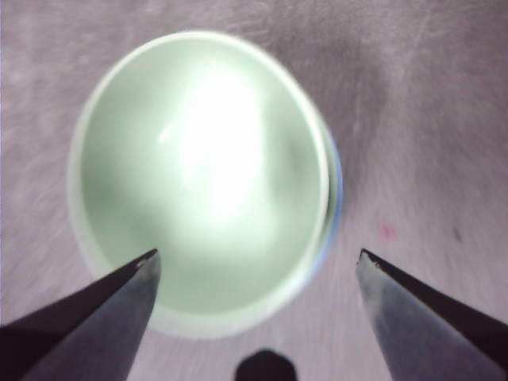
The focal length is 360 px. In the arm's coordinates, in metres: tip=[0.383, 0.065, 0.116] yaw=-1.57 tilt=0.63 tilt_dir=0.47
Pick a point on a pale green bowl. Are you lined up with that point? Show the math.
Pale green bowl: pixel (203, 162)
Spot straight below the gripper: (286, 257)
Gap right in the picture ≈ -0.063 m
Gap up in the picture ≈ 0.061 m
Picture right, in the arm's axes = (cos(yaw), sin(yaw)) = (cos(-1.57), sin(-1.57)) = (0.001, -1.000)
Picture up, in the arm's axes = (-sin(yaw), cos(yaw)) = (1.000, 0.001)
Move = gap right × picture right + gap up × picture up = -0.063 × (0.001, -1.000) + 0.061 × (1.000, 0.001) = (0.061, 0.063) m
New position = tip + move = (0.383, 0.065) + (0.061, 0.063) = (0.444, 0.128) m
Distance to move = √(0.061² + 0.063²) = 0.088 m
Lined up (within 0.02 m)? 0.088 ≥ 0.02, so no
